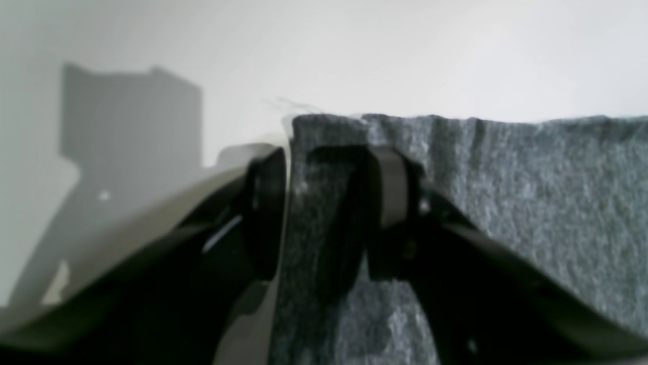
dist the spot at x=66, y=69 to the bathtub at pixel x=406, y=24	not visible
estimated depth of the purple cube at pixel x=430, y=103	not found
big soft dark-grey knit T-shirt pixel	x=534, y=211
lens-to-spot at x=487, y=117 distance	12.2 cm
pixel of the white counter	x=362, y=45
